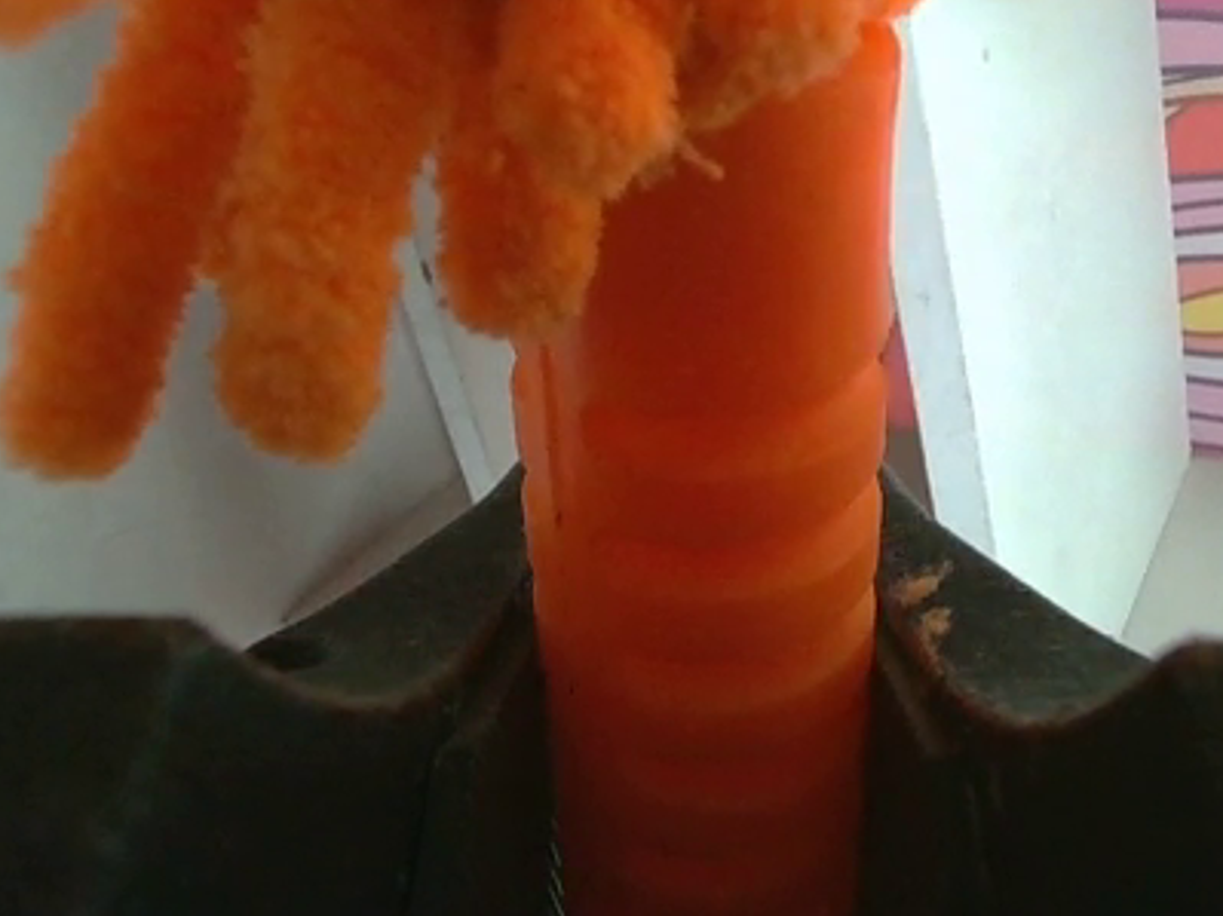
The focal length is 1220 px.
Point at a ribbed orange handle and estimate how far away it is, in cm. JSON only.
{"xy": [706, 418], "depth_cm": 6.9}
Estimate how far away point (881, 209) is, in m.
0.07
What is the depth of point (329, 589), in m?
0.40
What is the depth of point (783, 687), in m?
0.08
